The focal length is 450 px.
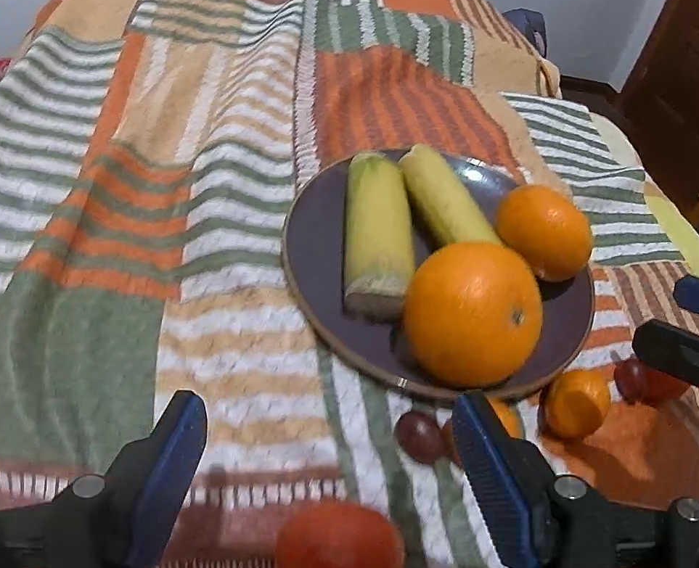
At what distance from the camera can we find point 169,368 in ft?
0.644

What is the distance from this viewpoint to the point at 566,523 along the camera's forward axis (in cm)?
6.5

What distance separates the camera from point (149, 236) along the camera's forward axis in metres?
0.255

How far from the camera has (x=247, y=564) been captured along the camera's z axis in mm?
152

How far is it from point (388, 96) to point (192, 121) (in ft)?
0.569

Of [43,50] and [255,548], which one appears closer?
[255,548]

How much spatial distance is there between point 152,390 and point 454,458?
14.3 cm

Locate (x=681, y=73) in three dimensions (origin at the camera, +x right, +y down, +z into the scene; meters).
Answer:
(1.518, -0.946, 1.439)

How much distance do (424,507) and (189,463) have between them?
0.391 ft

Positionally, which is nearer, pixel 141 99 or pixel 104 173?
pixel 104 173

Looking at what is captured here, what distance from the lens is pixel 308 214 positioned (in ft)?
0.864

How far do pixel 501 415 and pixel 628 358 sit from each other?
0.116 metres

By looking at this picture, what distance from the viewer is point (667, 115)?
5.209ft

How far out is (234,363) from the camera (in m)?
0.205

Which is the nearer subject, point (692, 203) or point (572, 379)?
point (572, 379)

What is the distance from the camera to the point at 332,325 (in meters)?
0.219

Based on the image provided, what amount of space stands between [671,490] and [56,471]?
319mm

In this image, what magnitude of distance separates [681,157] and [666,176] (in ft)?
0.438

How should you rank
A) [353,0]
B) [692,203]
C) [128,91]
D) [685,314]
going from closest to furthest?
[685,314] < [128,91] < [353,0] < [692,203]

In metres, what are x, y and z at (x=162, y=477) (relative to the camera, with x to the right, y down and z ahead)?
(-0.038, 0.040, 0.079)

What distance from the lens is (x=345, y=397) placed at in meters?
0.206

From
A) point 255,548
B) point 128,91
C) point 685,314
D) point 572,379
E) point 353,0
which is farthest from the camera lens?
point 353,0

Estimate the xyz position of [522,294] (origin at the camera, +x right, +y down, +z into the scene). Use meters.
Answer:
(0.076, 0.004, 0.185)
